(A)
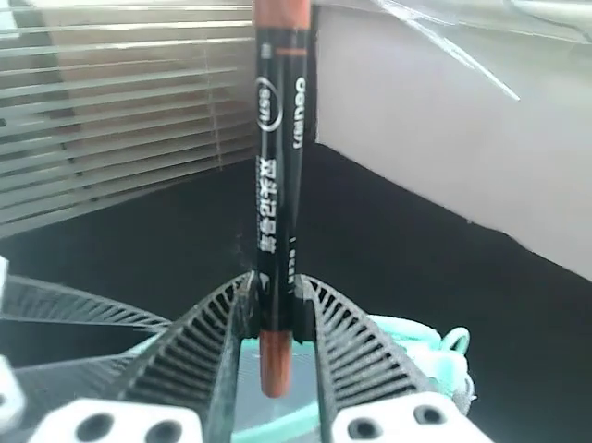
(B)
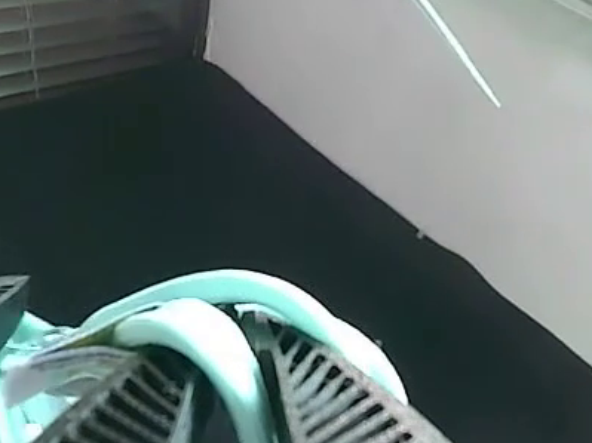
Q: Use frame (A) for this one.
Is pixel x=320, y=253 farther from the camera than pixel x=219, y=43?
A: no
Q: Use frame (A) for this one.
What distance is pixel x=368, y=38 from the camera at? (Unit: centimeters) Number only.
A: 60.8
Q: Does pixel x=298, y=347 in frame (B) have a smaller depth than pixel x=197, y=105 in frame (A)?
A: yes
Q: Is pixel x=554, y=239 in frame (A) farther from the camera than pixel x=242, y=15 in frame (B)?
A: no
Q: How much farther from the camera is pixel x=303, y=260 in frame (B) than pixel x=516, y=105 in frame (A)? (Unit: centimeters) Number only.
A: 11.7
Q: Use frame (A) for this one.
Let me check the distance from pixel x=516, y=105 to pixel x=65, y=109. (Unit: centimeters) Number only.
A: 55.3
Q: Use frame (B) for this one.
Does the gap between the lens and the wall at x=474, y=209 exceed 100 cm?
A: no
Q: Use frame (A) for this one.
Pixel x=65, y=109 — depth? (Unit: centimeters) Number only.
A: 55.2
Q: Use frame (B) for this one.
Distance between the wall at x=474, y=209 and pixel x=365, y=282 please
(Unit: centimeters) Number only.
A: 10.7
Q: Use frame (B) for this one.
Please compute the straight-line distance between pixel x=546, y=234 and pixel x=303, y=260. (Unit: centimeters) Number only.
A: 19.5
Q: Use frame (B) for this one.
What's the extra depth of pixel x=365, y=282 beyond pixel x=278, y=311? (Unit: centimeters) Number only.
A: 43.0
